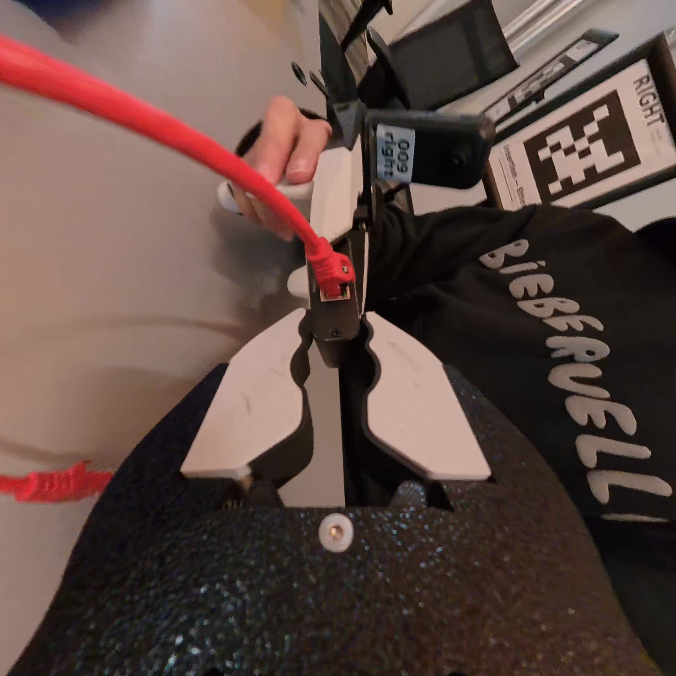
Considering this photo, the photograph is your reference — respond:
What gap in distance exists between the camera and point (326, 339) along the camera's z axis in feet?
0.40

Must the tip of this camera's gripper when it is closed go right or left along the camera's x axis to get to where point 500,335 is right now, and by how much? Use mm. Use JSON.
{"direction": "right", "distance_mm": 187}

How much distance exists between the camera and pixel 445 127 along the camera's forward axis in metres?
0.19

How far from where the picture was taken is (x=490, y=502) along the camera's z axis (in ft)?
0.19

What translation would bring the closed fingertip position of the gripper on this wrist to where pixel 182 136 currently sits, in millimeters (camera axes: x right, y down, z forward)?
(-29, -27, -90)

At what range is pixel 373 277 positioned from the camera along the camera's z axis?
406 mm

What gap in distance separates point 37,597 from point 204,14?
0.52 metres

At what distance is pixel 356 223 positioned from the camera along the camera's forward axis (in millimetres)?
218

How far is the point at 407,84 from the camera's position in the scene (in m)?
1.10

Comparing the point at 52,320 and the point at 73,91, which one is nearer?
the point at 73,91

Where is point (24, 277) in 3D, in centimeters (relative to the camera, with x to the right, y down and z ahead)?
(-17.1, -3.3, 15.5)

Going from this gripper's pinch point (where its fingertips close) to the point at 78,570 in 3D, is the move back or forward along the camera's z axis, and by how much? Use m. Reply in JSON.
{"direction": "back", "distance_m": 0.095}

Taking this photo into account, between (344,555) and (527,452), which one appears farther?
(527,452)

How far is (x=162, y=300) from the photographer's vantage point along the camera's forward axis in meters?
0.21

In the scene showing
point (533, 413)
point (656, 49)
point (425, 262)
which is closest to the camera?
point (533, 413)

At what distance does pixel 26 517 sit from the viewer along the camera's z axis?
5.31 inches

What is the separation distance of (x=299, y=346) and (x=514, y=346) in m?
0.30

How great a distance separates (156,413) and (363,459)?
0.554ft

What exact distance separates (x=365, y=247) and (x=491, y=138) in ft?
0.35

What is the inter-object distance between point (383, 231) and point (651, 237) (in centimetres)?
32.3

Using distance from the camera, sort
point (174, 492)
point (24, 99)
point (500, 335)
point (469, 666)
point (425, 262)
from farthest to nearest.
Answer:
point (425, 262) → point (500, 335) → point (24, 99) → point (174, 492) → point (469, 666)

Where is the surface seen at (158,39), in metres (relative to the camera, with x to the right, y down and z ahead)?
(-0.166, -0.277, 0.263)

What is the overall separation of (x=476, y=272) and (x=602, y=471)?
250 mm

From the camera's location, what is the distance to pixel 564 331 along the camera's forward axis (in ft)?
1.01

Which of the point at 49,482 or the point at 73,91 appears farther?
the point at 49,482

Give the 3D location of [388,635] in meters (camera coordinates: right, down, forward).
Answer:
(0.007, 0.041, 0.039)

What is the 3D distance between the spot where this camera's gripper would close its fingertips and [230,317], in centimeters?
14.1
